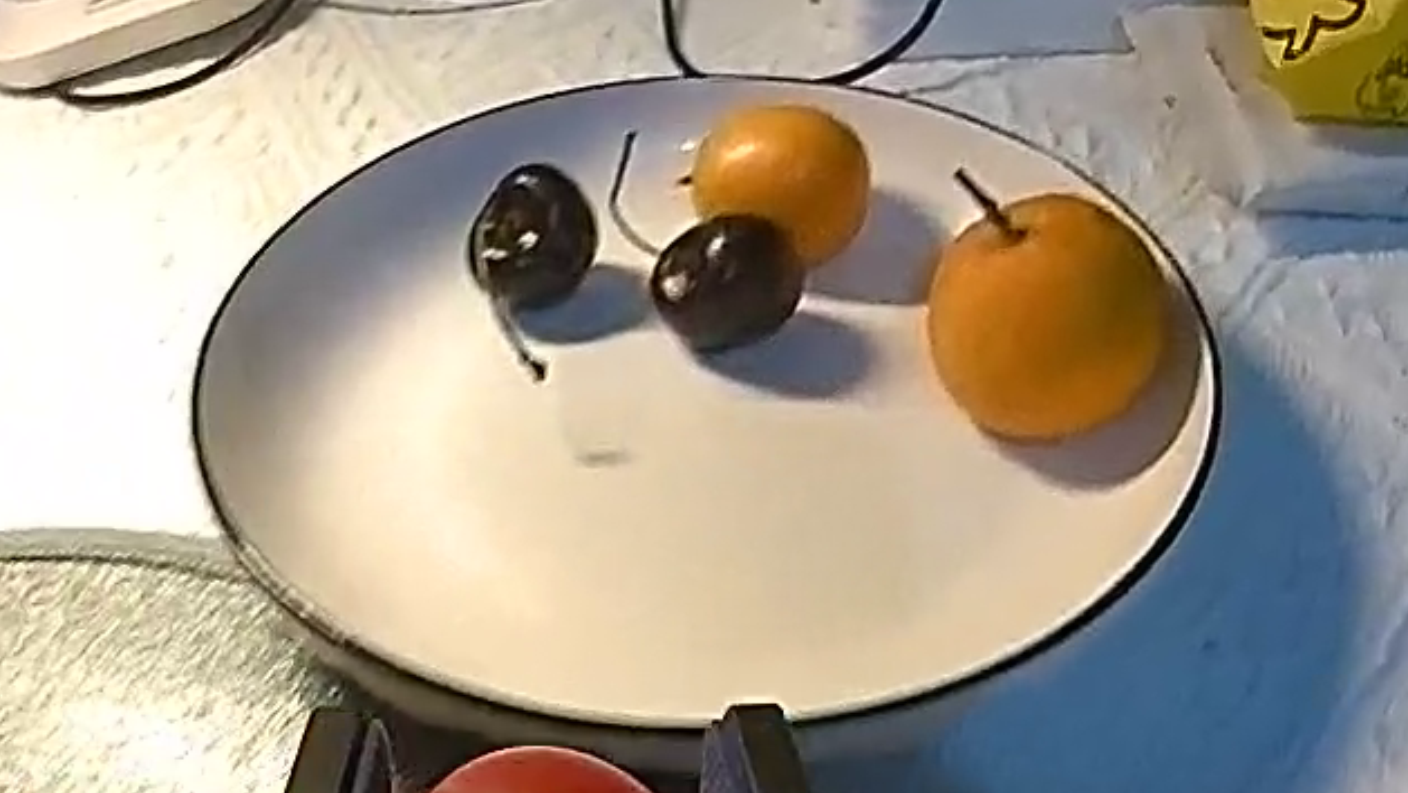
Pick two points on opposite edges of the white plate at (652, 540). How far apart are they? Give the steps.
Actual size ≈ 17.2 cm
Edge pixels: (193, 409), (1216, 409)
Size in the image = 1216 − 193 = 1023 px
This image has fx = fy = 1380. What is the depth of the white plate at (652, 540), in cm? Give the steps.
Distance from the camera = focal length × actual size ÷ size in the image = 1380 × 17.2 ÷ 1023 = 23.2 cm
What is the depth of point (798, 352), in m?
0.26
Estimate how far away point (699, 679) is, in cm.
20.6
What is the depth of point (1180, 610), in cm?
21.0
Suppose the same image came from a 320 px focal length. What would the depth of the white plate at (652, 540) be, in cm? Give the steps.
Distance from the camera = focal length × actual size ÷ size in the image = 320 × 17.2 ÷ 1023 = 5.4 cm
